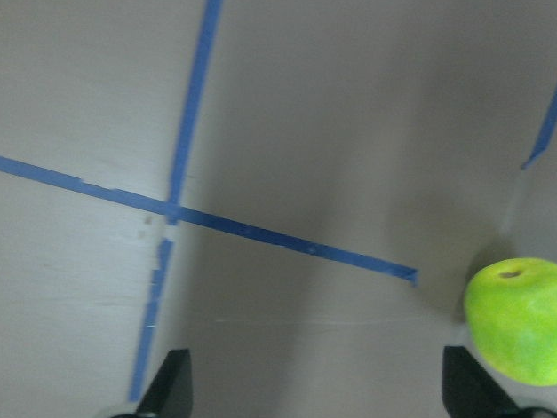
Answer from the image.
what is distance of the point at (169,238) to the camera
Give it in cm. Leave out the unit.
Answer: 29.8
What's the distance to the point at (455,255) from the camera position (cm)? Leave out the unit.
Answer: 30.8
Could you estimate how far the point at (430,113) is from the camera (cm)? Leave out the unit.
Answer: 28.6
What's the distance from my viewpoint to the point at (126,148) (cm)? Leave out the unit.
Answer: 28.3
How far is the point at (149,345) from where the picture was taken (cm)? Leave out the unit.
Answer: 31.5
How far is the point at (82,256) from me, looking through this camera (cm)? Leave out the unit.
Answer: 29.8
